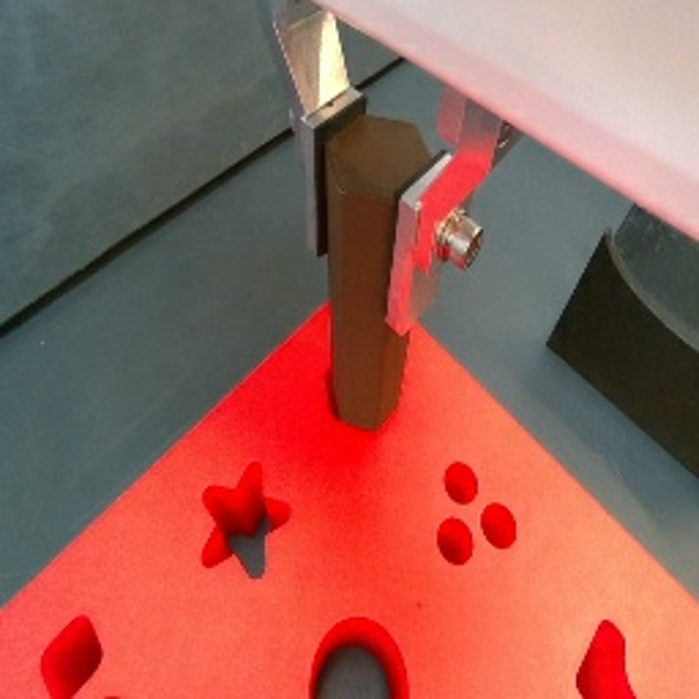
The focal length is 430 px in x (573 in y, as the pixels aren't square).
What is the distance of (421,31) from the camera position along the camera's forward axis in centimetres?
7.5

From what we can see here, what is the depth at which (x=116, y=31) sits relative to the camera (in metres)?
0.296

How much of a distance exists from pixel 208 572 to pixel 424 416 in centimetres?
10.6

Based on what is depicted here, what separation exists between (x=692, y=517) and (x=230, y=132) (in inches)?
14.41

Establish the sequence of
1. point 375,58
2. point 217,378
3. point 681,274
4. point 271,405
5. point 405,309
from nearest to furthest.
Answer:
point 405,309, point 271,405, point 217,378, point 681,274, point 375,58

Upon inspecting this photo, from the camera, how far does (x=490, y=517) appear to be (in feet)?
0.617

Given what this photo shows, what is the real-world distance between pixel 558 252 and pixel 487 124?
264 mm

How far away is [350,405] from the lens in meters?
0.183

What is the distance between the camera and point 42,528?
0.222 m

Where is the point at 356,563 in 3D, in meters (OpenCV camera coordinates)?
(0.006, 0.063, 0.171)

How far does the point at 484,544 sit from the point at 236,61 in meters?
0.324

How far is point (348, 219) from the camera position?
125 mm

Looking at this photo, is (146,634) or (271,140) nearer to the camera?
(146,634)

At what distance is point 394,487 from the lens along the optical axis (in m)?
0.185

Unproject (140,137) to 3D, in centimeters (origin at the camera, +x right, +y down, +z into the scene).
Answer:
(-14.6, -11.7, 30.9)

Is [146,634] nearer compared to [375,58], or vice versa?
[146,634]

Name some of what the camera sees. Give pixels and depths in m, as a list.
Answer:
- star [244, 514]: 0.201 m
- red block [165, 520]: 0.177 m

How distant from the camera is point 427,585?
16.8 centimetres
